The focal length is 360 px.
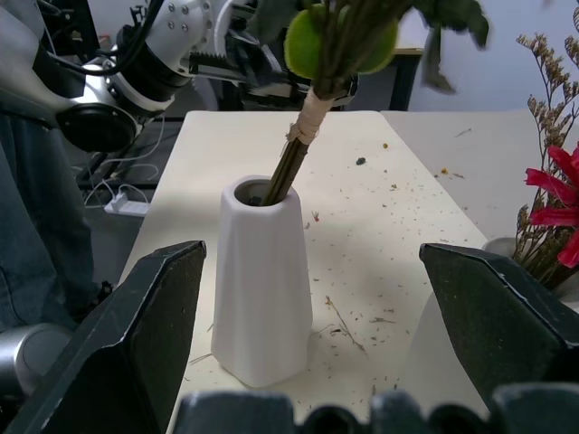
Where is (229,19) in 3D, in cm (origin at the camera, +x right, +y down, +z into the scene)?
(-3.1, -10.8, 19.5)

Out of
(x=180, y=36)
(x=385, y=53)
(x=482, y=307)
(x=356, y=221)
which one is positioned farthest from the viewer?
(x=356, y=221)

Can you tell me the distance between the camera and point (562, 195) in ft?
0.416

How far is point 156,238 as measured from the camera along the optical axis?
384 millimetres

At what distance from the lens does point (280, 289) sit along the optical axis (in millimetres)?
200

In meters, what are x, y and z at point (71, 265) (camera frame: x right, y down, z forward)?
(-0.608, 0.139, 1.006)

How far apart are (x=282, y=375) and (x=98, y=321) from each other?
0.200m

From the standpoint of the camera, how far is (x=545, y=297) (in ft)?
0.217

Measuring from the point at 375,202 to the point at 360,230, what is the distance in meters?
0.063

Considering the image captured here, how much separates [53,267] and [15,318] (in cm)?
13.5

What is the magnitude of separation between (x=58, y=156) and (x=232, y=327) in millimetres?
843

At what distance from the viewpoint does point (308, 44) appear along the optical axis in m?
0.123

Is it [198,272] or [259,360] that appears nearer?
[198,272]

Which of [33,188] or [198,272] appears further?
[33,188]

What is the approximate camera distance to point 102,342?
56 millimetres

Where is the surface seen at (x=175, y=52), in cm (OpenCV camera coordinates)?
(-8.9, -13.0, 28.4)

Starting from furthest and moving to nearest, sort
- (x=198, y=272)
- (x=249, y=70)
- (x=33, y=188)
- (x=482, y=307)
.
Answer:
(x=33, y=188) → (x=249, y=70) → (x=198, y=272) → (x=482, y=307)

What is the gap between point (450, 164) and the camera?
551 mm

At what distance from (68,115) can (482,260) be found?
1.122ft

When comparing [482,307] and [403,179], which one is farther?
[403,179]

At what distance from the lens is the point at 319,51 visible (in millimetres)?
123

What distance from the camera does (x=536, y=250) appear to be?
0.157 metres

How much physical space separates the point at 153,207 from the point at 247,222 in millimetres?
292
